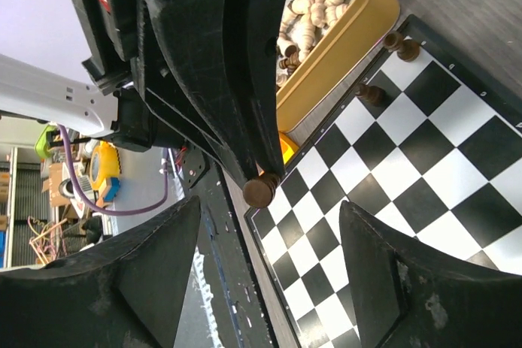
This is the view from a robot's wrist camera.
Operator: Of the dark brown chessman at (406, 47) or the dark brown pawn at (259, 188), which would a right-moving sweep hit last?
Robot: the dark brown chessman
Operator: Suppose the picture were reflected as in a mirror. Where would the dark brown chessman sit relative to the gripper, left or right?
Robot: left
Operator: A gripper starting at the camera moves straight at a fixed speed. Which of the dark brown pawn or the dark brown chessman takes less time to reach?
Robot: the dark brown pawn
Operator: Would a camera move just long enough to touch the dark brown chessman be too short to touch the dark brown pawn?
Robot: no
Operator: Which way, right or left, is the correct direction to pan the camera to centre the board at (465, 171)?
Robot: right
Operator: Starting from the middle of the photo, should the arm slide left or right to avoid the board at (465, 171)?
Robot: left
